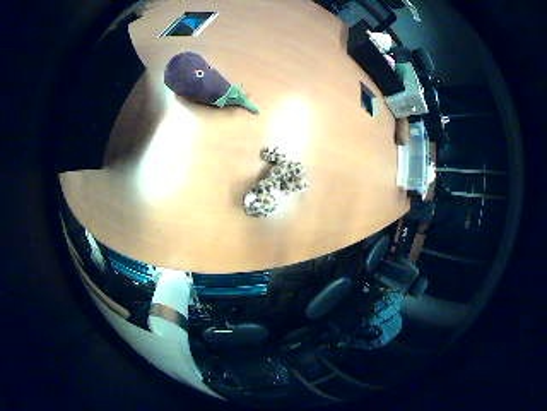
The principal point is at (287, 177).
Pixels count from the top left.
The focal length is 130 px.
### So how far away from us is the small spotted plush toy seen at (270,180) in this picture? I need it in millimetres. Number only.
246

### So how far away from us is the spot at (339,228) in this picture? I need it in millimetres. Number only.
408

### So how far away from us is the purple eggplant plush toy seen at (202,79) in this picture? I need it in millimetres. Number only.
155

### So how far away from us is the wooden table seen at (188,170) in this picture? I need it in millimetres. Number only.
219

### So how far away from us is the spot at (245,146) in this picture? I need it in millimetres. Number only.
267

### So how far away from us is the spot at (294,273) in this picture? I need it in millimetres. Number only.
1261

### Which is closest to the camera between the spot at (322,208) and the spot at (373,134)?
spot at (322,208)

